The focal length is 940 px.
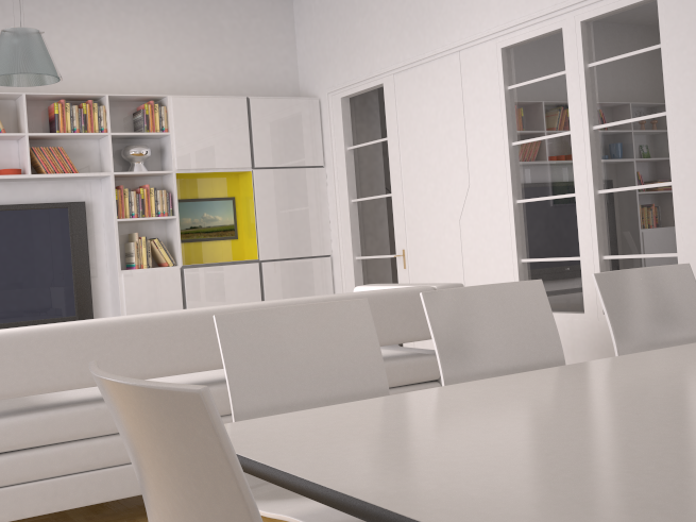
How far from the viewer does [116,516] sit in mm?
4044

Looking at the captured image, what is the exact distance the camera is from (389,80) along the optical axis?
25.4 feet

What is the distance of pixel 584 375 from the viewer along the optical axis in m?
2.31

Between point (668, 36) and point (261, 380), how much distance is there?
3.86 m

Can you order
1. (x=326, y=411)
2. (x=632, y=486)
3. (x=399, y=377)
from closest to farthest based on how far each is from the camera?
(x=632, y=486) < (x=326, y=411) < (x=399, y=377)

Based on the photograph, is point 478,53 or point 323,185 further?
point 323,185

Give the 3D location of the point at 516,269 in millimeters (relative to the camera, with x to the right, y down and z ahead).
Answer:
(1176, 58, 6595)

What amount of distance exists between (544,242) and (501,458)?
502 centimetres

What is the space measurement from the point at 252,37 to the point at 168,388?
8024 millimetres

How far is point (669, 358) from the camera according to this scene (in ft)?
8.18

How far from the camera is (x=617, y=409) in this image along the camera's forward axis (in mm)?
1855

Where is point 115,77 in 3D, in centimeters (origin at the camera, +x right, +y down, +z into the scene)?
(-203, -160, 813)

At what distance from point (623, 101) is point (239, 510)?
5070 millimetres

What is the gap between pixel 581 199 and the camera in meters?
6.01

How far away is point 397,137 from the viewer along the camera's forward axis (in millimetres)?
7696

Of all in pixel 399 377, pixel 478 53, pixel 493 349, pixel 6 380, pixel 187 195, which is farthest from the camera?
pixel 187 195

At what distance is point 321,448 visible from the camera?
1.70 metres

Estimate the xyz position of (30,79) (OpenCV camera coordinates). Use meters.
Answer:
(-2.04, -1.17, 5.97)

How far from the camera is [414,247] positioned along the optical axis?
300 inches

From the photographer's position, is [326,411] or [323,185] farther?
[323,185]

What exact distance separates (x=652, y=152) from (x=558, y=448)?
14.3 ft

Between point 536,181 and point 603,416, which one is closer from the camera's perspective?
point 603,416

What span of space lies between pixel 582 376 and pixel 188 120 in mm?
6262
